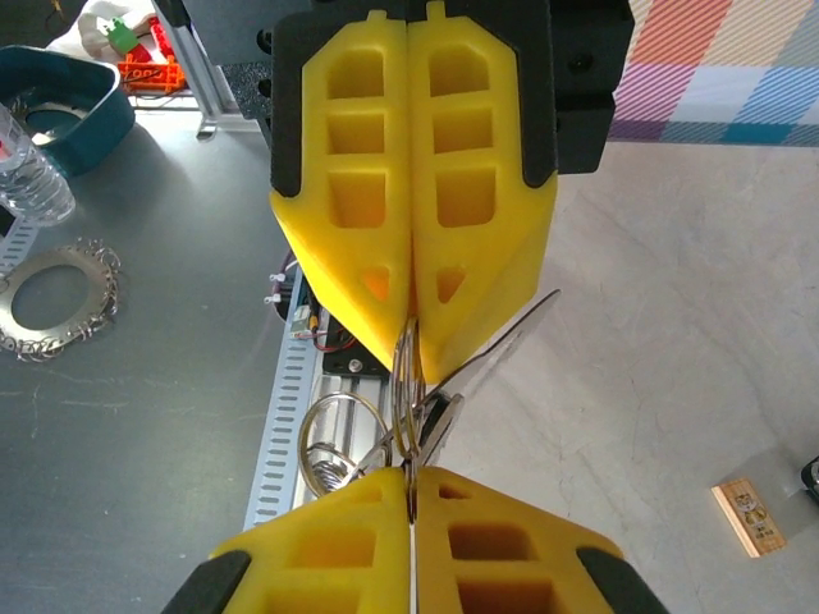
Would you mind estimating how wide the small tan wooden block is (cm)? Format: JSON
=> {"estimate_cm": 3.3}
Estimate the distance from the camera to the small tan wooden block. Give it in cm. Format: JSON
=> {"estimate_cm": 42.6}
